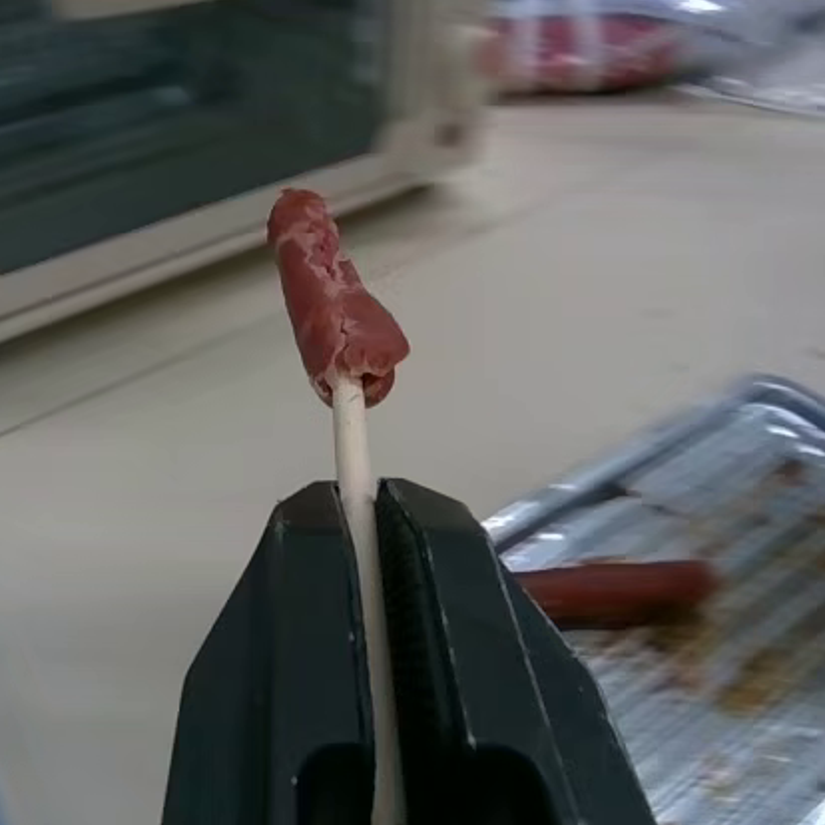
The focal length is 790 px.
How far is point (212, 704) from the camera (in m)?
0.064
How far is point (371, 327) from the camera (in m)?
0.113
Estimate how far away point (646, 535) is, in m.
0.261
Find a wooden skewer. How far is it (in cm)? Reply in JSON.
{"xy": [357, 485], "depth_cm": 10.0}
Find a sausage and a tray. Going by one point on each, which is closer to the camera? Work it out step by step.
Sausage: at (592, 594), depth ≈ 23.7 cm
Tray: at (778, 716), depth ≈ 21.1 cm
Depths: 21.1 < 23.7
Answer: tray
